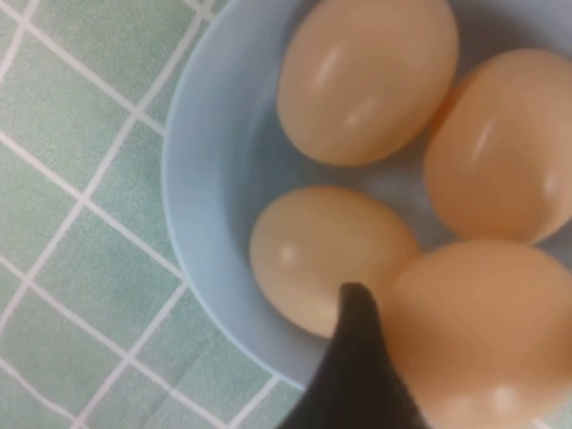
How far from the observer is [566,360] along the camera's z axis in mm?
103

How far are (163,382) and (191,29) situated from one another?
0.130 metres

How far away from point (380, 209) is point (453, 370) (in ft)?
0.189

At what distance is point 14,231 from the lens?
207 millimetres

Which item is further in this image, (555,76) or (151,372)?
(151,372)

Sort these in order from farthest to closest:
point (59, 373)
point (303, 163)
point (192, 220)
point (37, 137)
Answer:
1. point (59, 373)
2. point (37, 137)
3. point (303, 163)
4. point (192, 220)

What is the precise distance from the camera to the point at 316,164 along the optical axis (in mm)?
173

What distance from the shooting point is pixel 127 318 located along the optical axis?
0.678 ft

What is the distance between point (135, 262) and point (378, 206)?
0.096 m

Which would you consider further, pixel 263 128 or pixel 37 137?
pixel 37 137

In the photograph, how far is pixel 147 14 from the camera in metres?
0.178

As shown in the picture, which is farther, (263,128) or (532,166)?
(263,128)

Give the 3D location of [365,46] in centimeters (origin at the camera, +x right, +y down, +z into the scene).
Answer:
(2.1, -4.2, 13.0)

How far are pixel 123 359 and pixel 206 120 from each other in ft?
0.361

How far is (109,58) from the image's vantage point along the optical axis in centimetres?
18.4

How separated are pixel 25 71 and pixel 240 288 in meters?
0.111

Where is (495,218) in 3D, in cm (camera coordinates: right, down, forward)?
(5.5, -0.1, 13.7)

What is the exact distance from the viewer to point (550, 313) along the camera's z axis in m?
0.105

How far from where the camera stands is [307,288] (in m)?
0.148

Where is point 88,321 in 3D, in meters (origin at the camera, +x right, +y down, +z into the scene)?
(-0.074, 0.039, 0.210)

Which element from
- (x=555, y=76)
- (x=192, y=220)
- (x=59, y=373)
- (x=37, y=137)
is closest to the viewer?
(x=555, y=76)

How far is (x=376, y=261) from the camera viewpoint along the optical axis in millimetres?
145

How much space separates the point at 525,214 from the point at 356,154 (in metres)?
0.045
